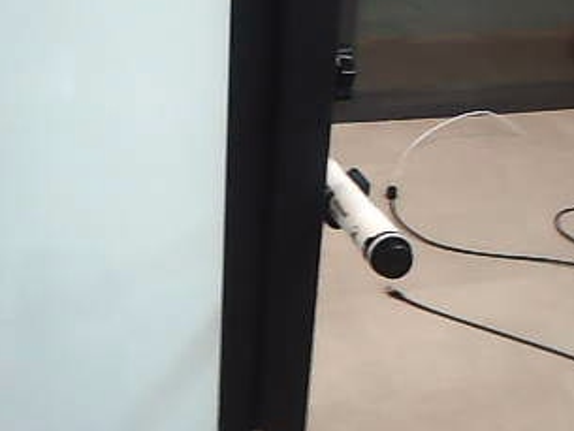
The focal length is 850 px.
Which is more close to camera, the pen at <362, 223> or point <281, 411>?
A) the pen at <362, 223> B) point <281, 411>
A) the pen at <362, 223>
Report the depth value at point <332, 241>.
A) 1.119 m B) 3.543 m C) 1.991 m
C) 1.991 m
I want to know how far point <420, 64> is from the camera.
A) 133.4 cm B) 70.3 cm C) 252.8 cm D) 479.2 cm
C) 252.8 cm
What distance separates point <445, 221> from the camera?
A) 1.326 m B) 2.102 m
B) 2.102 m
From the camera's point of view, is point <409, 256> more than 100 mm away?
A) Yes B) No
A) Yes
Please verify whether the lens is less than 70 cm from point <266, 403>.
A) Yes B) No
A) Yes
